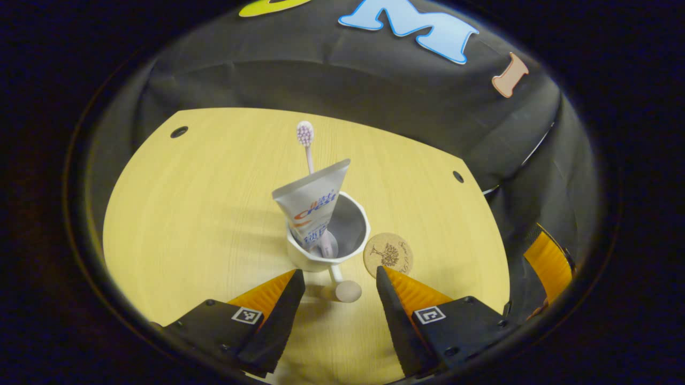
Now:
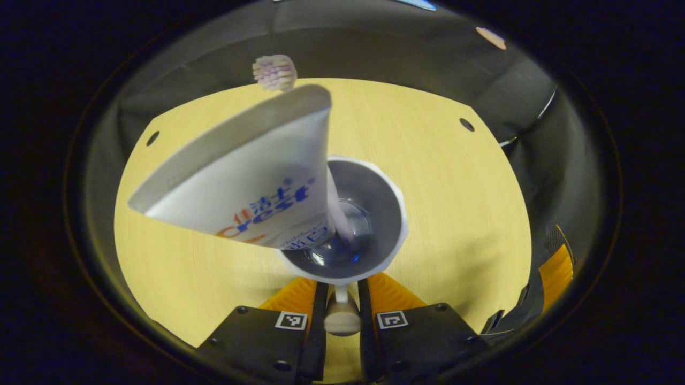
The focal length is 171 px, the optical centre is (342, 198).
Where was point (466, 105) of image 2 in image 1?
[459, 158]
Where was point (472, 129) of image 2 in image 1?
[462, 181]
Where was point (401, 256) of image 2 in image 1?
[414, 271]
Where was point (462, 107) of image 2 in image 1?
[456, 160]
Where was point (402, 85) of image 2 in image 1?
[410, 139]
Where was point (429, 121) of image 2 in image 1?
[430, 172]
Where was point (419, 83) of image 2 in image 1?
[424, 138]
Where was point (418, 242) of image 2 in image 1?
[424, 262]
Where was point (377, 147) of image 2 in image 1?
[395, 192]
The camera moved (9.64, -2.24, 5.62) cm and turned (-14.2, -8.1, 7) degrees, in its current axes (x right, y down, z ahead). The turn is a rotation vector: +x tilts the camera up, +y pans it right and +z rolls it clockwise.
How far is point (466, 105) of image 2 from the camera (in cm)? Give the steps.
In image 1: (459, 158)
Lens distortion: too large to triangulate
Depth ≈ 38.3 cm
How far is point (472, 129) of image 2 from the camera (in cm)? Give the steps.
In image 1: (462, 181)
Lens distortion: too large to triangulate
Depth ≈ 32.8 cm
